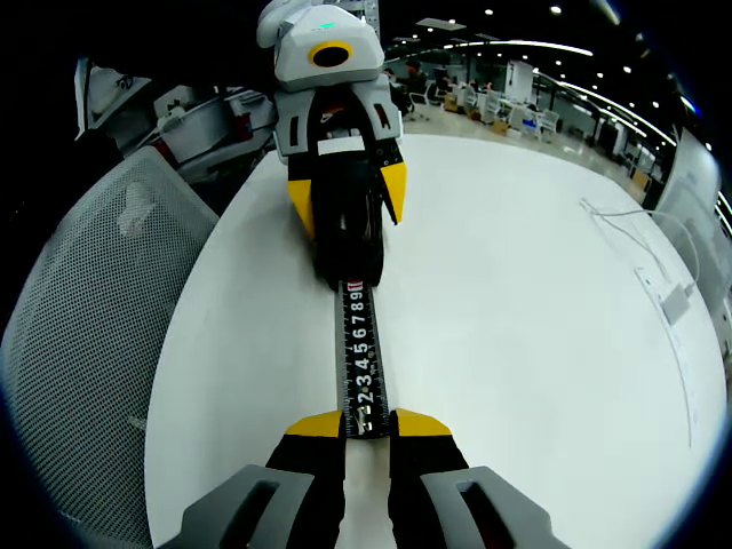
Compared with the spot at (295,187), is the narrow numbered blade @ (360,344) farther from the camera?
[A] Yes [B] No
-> B
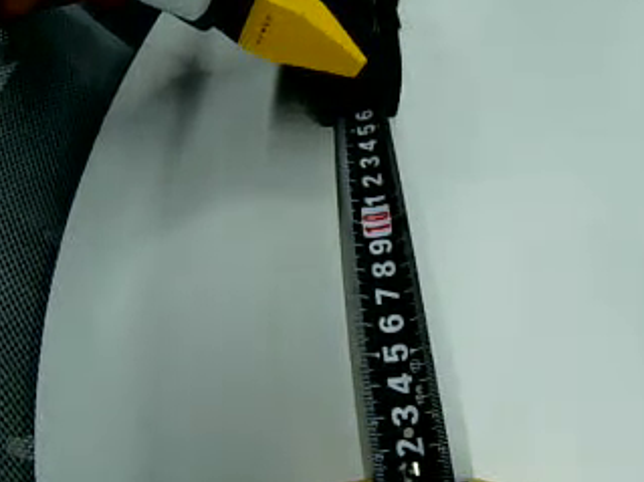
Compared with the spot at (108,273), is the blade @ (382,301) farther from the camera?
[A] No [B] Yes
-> A
